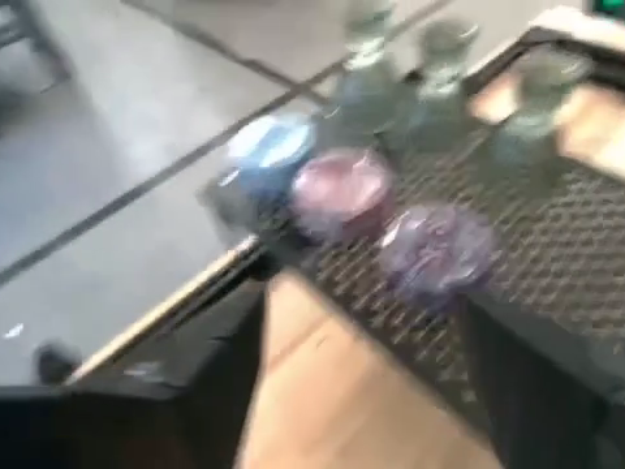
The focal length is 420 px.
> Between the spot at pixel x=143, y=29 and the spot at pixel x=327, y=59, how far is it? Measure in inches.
54.9 inches
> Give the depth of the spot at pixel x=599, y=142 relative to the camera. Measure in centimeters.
51.4 centimeters
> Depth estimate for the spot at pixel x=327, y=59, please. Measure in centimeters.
237.6 centimeters
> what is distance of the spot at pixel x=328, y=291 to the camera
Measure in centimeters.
27.1 centimeters
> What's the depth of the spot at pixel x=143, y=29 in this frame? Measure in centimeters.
289.6 centimeters
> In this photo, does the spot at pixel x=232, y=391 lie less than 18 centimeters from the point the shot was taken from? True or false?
true
